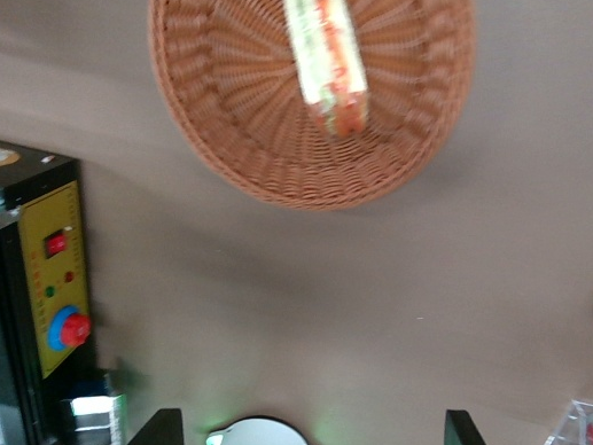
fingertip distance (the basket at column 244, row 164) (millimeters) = 363
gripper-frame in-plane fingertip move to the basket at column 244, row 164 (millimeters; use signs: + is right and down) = [-98, -114]
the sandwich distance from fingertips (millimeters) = 293
